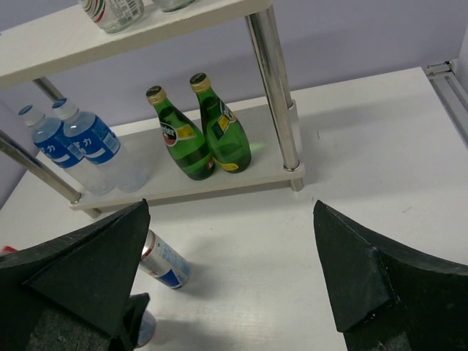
gripper pushed 30 centimetres where it points... still short of the green-capped bottle at (223, 131)? Return a boolean. False
Would the hand remain short of the blue-marked can following a 10 centimetres forward move along its axis? Return a boolean. False
From the wrist camera, does the green-capped bottle at (223, 131) show up left or right of the gripper? Left
what's the side-to-side gap from the fingers to the blue-marked can Left 11.0 centimetres
